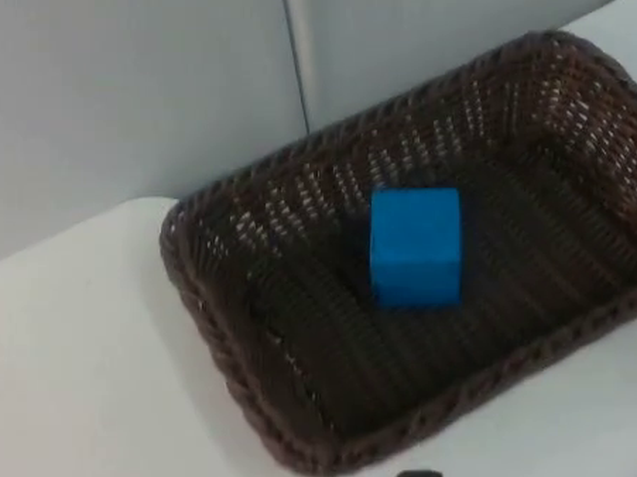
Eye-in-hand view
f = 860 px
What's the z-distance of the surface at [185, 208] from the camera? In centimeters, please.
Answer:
49.5 centimeters
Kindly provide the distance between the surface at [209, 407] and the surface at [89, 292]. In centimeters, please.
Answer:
11.4 centimeters
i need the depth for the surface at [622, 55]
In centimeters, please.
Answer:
61.7 centimeters
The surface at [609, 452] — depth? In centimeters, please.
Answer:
46.4 centimeters
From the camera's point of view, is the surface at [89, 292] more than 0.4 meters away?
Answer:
yes
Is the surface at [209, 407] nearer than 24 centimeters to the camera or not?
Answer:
no
